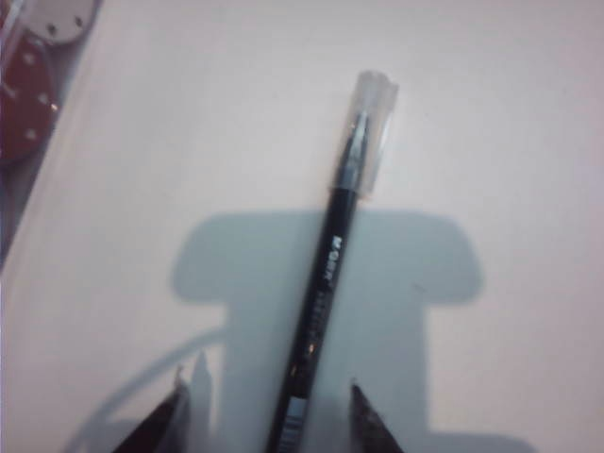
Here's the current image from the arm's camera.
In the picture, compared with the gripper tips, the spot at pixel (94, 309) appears higher.
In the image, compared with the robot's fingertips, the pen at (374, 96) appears higher.
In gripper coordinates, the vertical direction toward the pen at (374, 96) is up.
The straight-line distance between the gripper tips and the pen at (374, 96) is 8.8cm.
